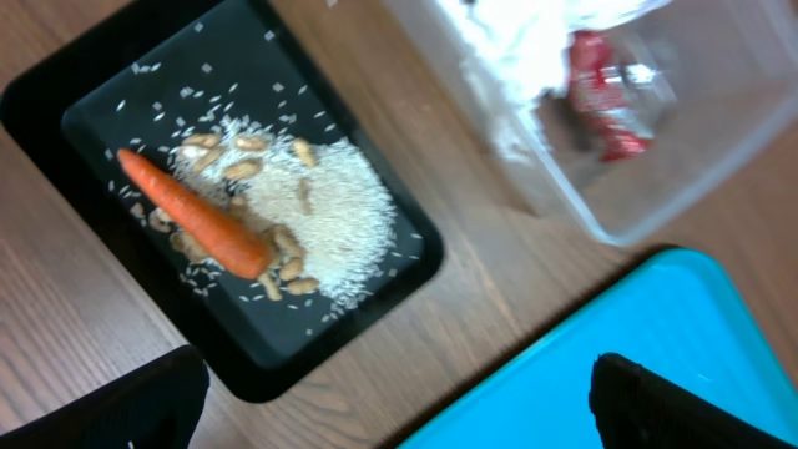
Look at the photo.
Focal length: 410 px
Input: What's the spacing between the jaw tips and the carrot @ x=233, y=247? (Unit: meters)
Output: roughly 0.223 m
Input: Measure the gap from the fingertips to the black tray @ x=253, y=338. (Unit: meters)
Output: roughly 0.262 m
